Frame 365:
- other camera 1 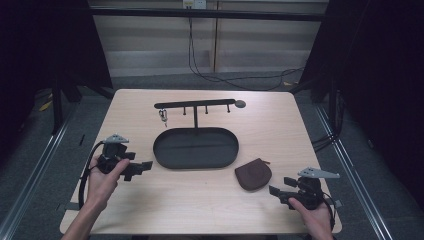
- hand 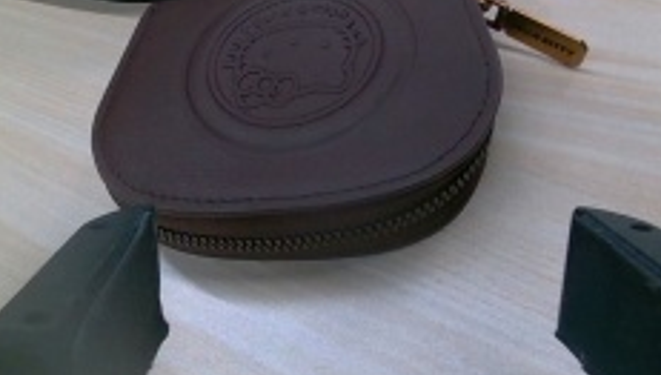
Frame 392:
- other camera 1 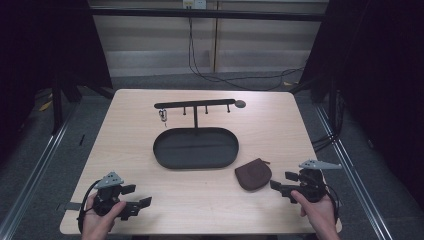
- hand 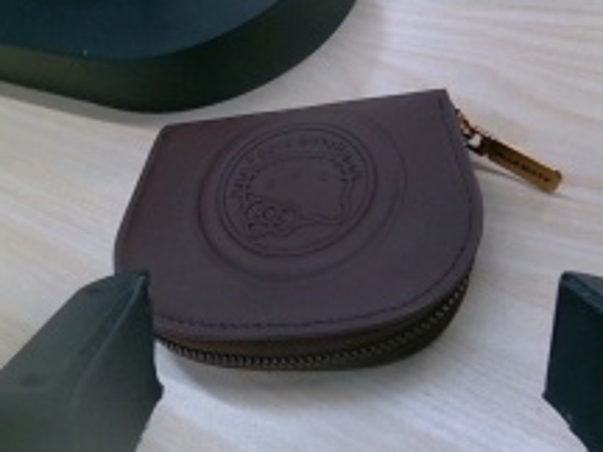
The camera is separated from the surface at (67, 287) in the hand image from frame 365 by 7cm.
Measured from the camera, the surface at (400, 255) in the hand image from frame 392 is 16cm away.
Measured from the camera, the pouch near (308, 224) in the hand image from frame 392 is 17cm away.
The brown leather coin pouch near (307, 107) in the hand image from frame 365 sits 16cm from the camera.
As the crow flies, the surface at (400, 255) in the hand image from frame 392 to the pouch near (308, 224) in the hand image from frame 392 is 3cm.
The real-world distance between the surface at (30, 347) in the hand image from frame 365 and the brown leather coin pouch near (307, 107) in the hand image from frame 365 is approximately 10cm.
